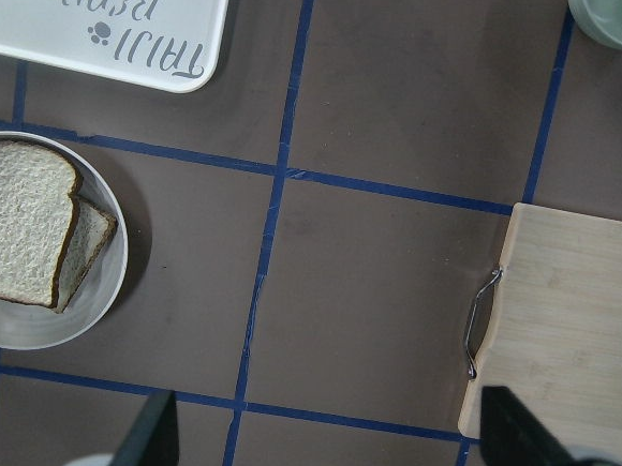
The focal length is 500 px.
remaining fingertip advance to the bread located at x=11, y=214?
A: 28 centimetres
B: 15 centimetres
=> A
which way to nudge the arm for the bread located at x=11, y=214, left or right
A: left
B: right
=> A
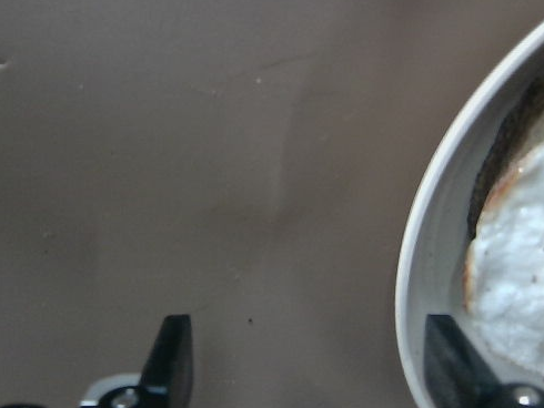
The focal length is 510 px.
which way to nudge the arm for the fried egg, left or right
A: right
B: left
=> A
